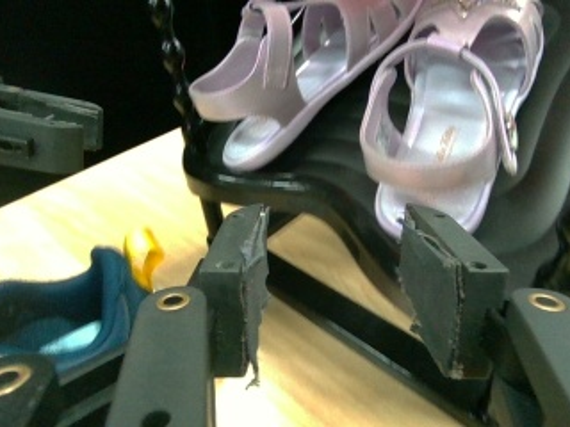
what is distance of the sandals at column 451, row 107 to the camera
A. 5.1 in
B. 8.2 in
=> B
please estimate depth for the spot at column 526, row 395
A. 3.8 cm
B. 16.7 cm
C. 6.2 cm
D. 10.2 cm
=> C
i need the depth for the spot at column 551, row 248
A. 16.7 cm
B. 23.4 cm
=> A
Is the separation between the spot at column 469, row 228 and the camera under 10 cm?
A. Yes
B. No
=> B
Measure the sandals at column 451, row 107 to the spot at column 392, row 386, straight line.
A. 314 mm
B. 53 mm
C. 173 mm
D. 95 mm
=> C
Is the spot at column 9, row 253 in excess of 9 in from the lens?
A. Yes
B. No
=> A
